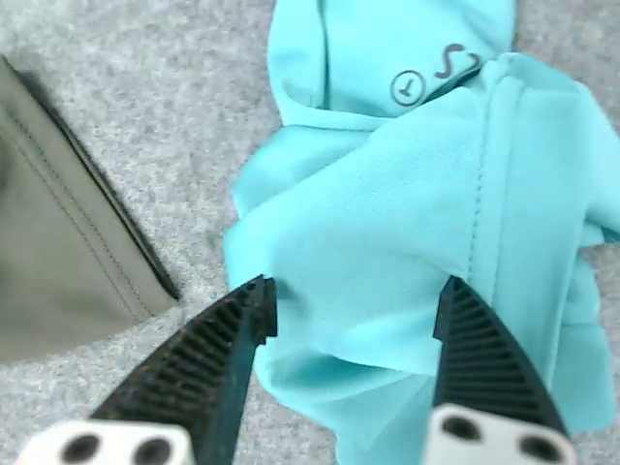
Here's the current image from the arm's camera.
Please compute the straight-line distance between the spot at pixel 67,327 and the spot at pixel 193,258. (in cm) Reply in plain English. The spot at pixel 67,327 and the spot at pixel 193,258 are 6.5 cm apart.
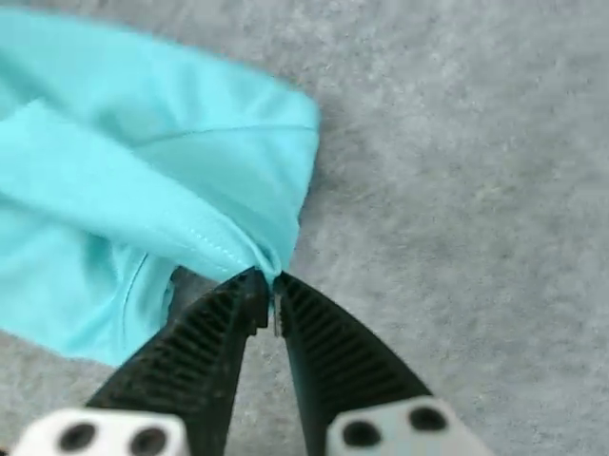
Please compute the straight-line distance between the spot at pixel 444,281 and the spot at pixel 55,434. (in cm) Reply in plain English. The spot at pixel 444,281 and the spot at pixel 55,434 are 20.5 cm apart.
